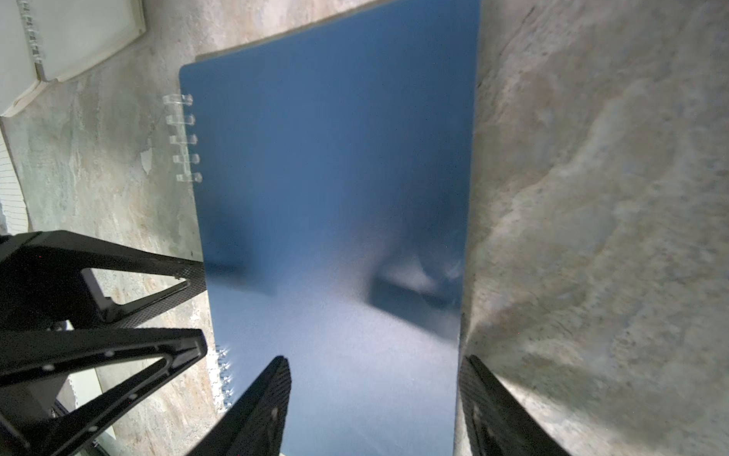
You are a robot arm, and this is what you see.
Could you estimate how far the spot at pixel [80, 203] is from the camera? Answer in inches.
10.2 inches.
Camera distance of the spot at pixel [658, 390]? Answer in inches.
3.1 inches.
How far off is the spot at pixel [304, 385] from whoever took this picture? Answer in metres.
0.155 metres.
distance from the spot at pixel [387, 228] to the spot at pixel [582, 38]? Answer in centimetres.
8.1 centimetres.
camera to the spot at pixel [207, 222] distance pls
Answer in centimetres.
16.4 centimetres.
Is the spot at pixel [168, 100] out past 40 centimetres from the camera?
No.
